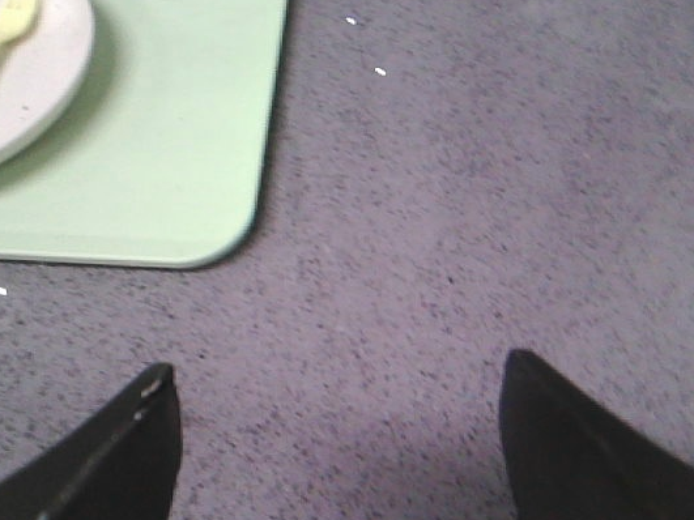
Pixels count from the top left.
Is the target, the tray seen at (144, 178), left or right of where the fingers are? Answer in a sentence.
Pretty sure it's left.
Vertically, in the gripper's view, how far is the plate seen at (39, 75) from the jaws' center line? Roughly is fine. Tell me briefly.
Just 22 millimetres up.
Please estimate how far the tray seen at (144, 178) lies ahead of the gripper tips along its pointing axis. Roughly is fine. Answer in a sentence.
I'd say 233 millimetres.
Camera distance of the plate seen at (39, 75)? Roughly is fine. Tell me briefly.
Around 384 millimetres.
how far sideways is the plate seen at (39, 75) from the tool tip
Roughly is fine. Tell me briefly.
For the plate seen at (39, 75): 181 millimetres left.
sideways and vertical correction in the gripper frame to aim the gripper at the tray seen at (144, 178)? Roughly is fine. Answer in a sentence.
Go 107 millimetres left and 24 millimetres down.
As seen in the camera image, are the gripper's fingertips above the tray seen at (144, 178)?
No.
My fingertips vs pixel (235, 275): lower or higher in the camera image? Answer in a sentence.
The fingertips are lower in the camera image.
